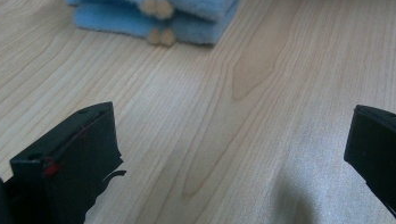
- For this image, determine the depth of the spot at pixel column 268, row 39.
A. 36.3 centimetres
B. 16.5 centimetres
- B
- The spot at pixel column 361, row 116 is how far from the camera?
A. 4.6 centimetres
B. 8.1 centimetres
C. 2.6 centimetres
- B
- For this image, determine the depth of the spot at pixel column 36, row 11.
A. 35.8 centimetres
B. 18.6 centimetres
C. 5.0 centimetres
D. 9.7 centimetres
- B
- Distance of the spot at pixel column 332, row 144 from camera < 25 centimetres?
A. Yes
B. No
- A
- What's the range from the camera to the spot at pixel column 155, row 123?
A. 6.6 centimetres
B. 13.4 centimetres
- B
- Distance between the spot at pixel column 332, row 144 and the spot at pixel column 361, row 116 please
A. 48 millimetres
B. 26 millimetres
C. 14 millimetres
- A
